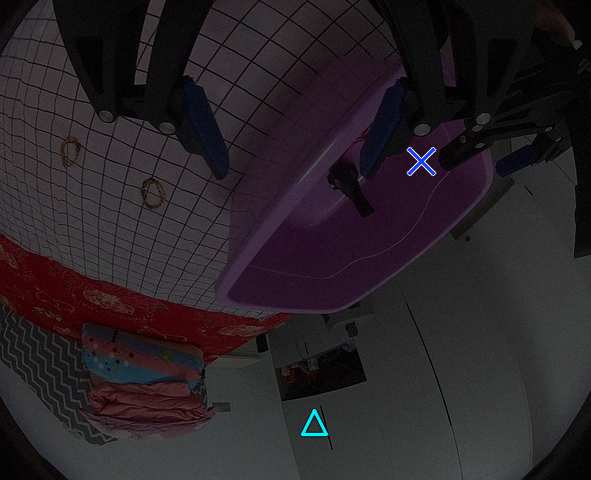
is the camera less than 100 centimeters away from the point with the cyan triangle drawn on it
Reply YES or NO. NO.
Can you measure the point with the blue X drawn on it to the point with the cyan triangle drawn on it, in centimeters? 213.8 centimeters.
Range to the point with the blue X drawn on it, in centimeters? 32.1 centimeters.
